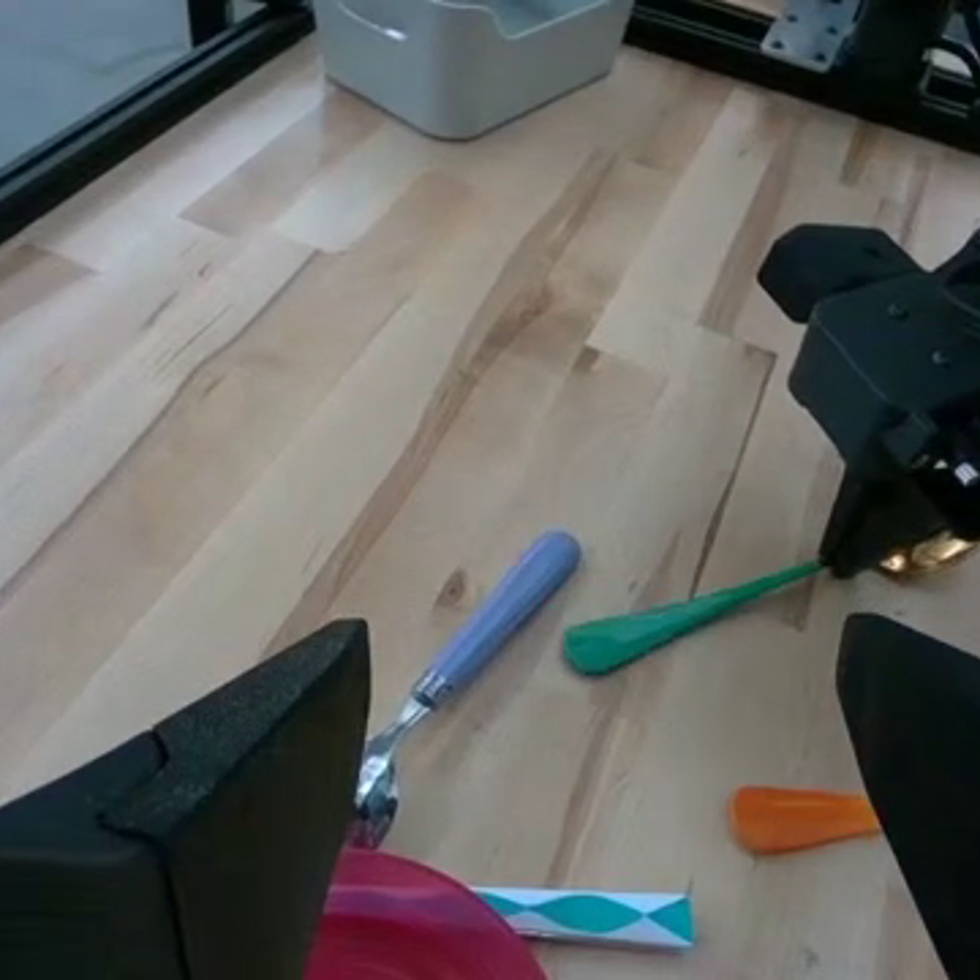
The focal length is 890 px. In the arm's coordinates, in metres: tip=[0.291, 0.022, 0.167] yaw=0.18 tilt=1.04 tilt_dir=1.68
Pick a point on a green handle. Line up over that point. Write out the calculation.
Green handle: at (698, 613)
Going straight down, the gripper lands at: (494, 945)
Error right in the image ≈ 0.076 m
Error up in the image ≈ 0.120 m
Image right, in the arm's axes = (cos(yaw), sin(yaw)) = (cos(0.18), sin(0.18)) = (0.984, 0.179)
Image up, in the arm's axes = (-sin(yaw), cos(yaw)) = (-0.179, 0.984)
Move = error right × image right + error up × image up = 0.076 × (0.984, 0.179) + 0.120 × (-0.179, 0.984) = (0.053, 0.132) m
Target = tip + move = (0.291, 0.022) + (0.053, 0.132) = (0.344, 0.154) m
Length of the move = √(0.053² + 0.132²) = 0.142 m
Lined up before moving (within 0.02 m)? 0.142 ≥ 0.02, so no
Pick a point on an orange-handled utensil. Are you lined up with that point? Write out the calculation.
Orange-handled utensil: at (807, 815)
Going straight down, the gripper lands at: (494, 945)
Error right in the image ≈ 0.104 m
Error up in the image ≈ 0.047 m
Image right, in the arm's axes = (cos(yaw), sin(yaw)) = (cos(0.18), sin(0.18)) = (0.984, 0.179)
Image up, in the arm's axes = (-sin(yaw), cos(yaw)) = (-0.179, 0.984)
Move = error right × image right + error up × image up = 0.104 × (0.984, 0.179) + 0.047 × (-0.179, 0.984) = (0.094, 0.065) m
Target = tip + move = (0.291, 0.022) + (0.094, 0.065) = (0.385, 0.087) m
Length of the move = √(0.094² + 0.065²) = 0.114 m
Lined up (within 0.02 m)? 0.114 ≥ 0.02, so no
